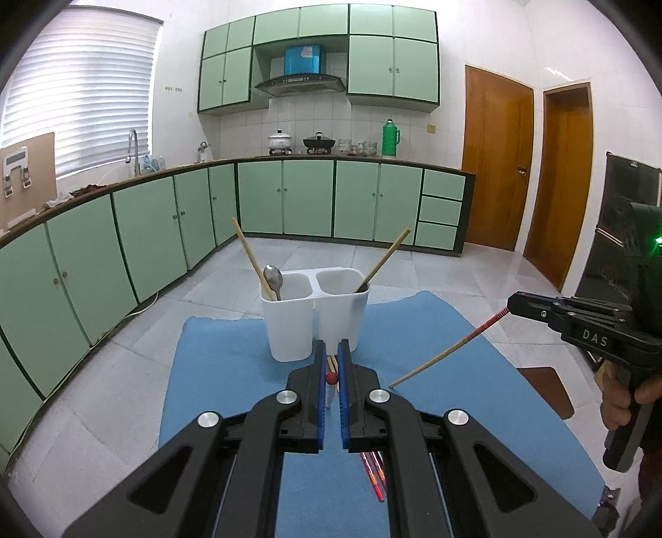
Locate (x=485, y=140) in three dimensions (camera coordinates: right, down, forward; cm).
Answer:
(162.9, -147.5, 198.3)

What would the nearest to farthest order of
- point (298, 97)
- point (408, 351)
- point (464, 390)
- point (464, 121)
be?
point (464, 390)
point (408, 351)
point (464, 121)
point (298, 97)

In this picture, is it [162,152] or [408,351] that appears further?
[162,152]

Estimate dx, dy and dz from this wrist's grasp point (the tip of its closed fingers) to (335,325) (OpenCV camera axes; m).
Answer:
(0.007, 0.029, 0.234)

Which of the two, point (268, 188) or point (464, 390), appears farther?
point (268, 188)

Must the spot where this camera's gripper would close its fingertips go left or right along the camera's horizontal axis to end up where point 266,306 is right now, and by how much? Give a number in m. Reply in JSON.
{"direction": "left", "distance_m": 0.084}

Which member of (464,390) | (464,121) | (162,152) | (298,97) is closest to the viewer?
(464,390)

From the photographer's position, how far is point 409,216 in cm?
204.6

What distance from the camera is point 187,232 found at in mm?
1588

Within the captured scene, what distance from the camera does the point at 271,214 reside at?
228.5cm

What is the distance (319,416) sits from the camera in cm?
7.1

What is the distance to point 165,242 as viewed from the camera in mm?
1382

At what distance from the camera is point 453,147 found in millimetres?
2118

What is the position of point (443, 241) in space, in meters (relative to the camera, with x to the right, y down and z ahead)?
(1.002, -0.357, 2.079)

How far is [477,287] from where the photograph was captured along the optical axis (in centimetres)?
166.3

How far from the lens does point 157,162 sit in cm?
161.1

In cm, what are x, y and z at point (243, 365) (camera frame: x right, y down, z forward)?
(-13.9, 13.4, 37.3)

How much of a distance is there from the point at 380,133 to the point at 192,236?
1.997 meters

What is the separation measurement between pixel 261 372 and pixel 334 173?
194.4 centimetres

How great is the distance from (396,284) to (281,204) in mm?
1277

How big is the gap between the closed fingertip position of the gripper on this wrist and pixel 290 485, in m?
0.215

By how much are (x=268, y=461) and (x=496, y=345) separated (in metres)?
1.436

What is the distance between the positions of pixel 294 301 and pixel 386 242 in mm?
1994

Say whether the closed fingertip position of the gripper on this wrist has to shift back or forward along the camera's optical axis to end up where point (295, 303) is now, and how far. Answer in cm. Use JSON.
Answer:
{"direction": "forward", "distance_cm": 19.2}

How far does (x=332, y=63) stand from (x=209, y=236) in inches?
84.41

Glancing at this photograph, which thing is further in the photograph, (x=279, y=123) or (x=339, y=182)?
(x=279, y=123)

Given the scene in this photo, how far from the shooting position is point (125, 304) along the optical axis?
1114mm
